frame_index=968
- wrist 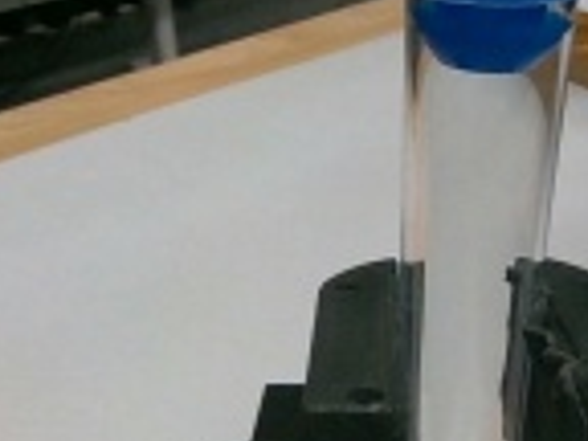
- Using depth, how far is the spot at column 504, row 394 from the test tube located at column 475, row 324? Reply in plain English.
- Measured point to point, the spot at column 504, row 394 and the test tube located at column 475, row 324 are 0.009 m apart.
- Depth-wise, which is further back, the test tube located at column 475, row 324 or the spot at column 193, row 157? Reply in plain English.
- Of the test tube located at column 475, row 324 and the spot at column 193, row 157, the more remote from the camera is the spot at column 193, row 157.
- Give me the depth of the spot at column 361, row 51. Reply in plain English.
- The camera sees the spot at column 361, row 51 at a depth of 0.556 m.
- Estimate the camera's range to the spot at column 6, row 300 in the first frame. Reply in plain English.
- The camera is separated from the spot at column 6, row 300 in the first frame by 0.354 m.
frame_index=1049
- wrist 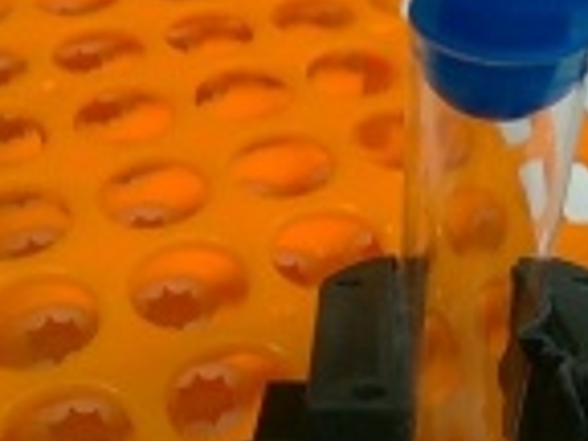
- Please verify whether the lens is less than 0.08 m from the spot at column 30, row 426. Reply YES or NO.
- NO
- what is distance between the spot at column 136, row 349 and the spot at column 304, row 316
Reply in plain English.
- The 3D distance between the spot at column 136, row 349 and the spot at column 304, row 316 comes to 0.025 m.
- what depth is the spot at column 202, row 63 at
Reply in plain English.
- The depth of the spot at column 202, row 63 is 0.183 m.
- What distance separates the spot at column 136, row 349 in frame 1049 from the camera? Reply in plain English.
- The depth of the spot at column 136, row 349 in frame 1049 is 0.129 m.
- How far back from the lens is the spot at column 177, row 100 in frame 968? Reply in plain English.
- The spot at column 177, row 100 in frame 968 has a depth from the camera of 0.556 m.
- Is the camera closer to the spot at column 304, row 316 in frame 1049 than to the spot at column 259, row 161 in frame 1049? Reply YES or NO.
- YES
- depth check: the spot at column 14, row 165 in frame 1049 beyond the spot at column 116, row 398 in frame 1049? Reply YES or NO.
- YES
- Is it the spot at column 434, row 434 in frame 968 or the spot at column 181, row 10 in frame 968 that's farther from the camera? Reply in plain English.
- Looking at the spot at column 434, row 434 in frame 968 and the spot at column 181, row 10 in frame 968, the one further back is the spot at column 181, row 10 in frame 968.
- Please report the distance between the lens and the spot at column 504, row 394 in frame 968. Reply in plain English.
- The z-distance from the camera to the spot at column 504, row 394 in frame 968 is 0.085 m.
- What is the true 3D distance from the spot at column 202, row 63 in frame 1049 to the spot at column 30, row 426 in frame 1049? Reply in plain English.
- The 3D distance between the spot at column 202, row 63 in frame 1049 and the spot at column 30, row 426 in frame 1049 comes to 0.087 m.
